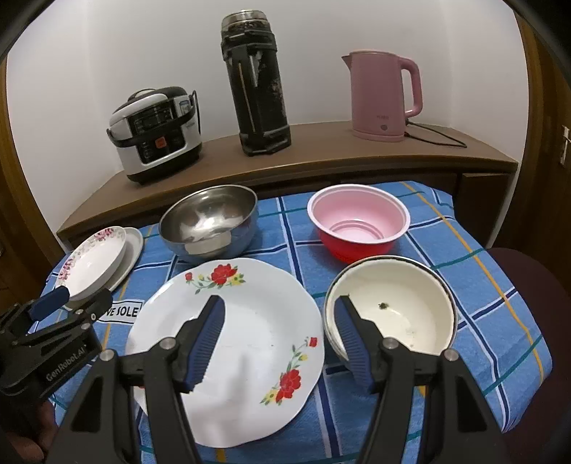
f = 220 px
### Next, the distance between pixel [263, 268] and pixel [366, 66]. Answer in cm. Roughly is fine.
49 centimetres

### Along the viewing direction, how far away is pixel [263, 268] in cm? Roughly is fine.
21 centimetres

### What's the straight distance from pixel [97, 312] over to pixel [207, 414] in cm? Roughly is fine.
11 centimetres

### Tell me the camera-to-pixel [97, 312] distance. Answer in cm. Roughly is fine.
11 centimetres

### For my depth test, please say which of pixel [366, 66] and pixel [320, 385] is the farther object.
pixel [366, 66]

